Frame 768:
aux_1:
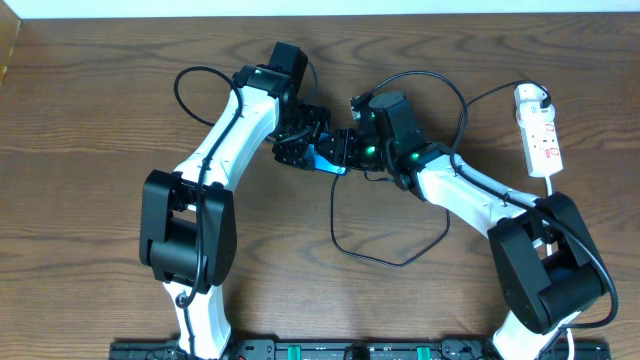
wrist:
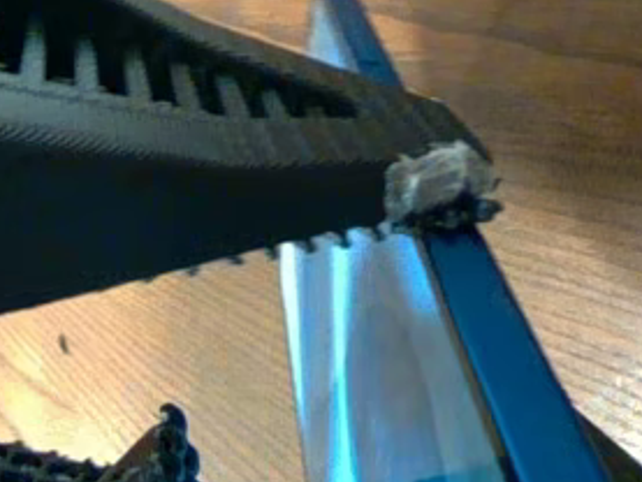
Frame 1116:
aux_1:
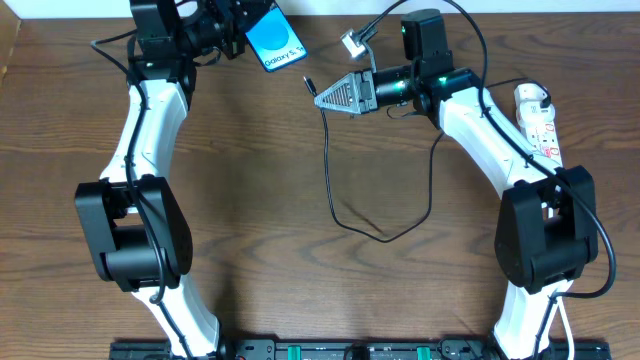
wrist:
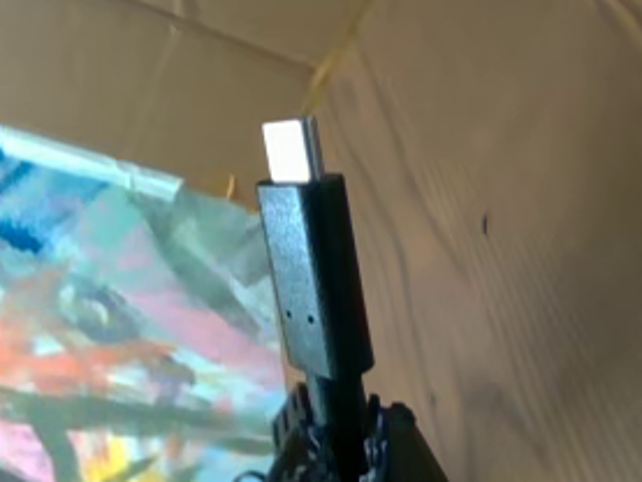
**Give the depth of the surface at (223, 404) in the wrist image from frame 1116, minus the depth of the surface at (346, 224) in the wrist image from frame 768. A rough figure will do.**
117cm

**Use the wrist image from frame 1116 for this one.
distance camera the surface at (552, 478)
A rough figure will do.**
about 39cm

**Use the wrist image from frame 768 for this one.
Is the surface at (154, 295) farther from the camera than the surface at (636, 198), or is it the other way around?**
the surface at (154, 295)

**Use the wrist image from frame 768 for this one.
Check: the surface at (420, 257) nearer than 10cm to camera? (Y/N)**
Y

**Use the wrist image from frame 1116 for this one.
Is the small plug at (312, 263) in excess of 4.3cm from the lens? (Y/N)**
Y

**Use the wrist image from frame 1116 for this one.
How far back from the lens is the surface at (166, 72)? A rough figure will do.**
about 85cm

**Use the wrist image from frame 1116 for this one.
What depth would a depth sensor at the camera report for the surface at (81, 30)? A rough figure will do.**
about 81cm

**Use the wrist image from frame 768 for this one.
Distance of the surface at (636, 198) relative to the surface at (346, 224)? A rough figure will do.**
about 12cm

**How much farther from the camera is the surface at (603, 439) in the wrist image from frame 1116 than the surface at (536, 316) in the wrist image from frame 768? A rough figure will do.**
18cm

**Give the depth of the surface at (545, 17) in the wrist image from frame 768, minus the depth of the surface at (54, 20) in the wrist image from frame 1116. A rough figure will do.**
-62cm

